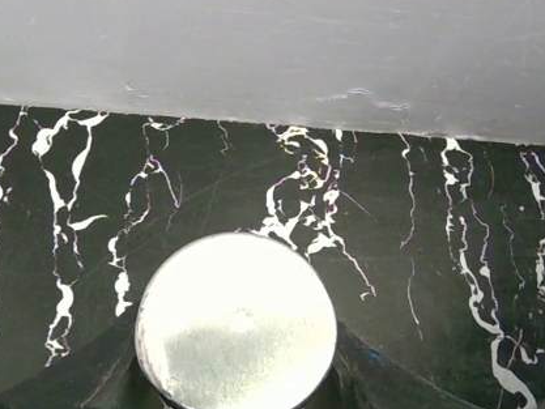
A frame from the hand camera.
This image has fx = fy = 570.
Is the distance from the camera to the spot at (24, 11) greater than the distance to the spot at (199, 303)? yes
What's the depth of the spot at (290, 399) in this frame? approximately 81 mm
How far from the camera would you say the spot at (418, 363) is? approximately 343 mm
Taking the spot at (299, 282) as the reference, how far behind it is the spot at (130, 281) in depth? approximately 235 mm
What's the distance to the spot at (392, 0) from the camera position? approximately 306 mm
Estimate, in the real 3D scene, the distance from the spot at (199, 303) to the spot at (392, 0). approximately 255 mm
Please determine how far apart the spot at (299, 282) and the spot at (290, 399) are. approximately 23 mm
